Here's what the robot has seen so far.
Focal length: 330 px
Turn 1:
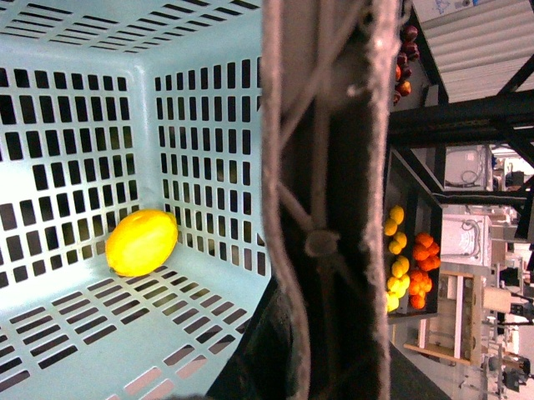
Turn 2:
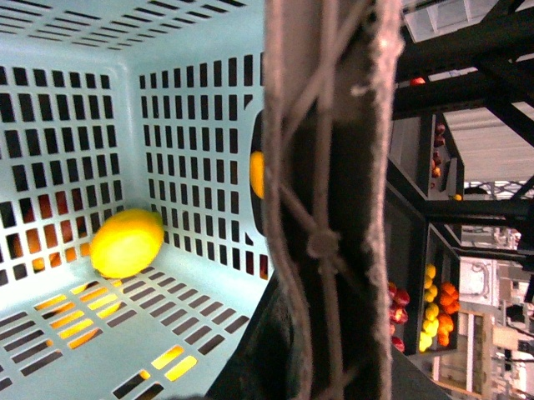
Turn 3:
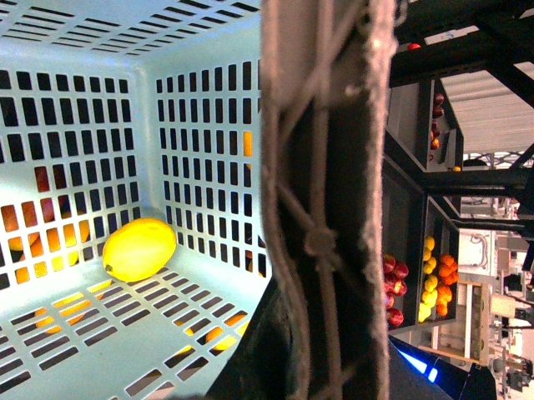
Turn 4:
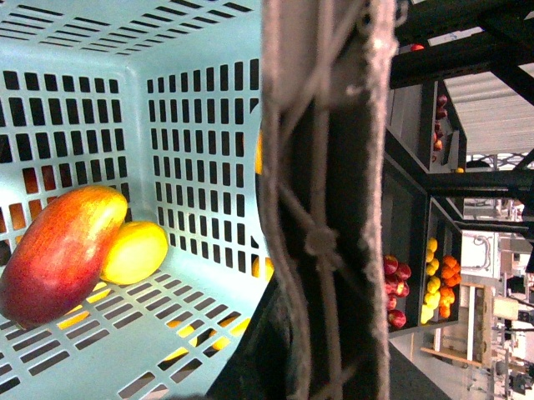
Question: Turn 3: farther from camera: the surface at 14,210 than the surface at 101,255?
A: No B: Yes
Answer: A

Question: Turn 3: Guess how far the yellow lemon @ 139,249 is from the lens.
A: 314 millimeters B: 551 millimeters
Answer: A

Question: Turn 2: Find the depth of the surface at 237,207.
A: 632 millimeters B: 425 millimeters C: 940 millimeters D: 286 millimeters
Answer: D

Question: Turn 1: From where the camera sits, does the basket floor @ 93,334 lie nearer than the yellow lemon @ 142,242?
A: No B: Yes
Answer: B

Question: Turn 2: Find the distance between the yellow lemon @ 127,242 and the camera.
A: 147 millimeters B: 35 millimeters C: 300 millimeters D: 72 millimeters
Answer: C

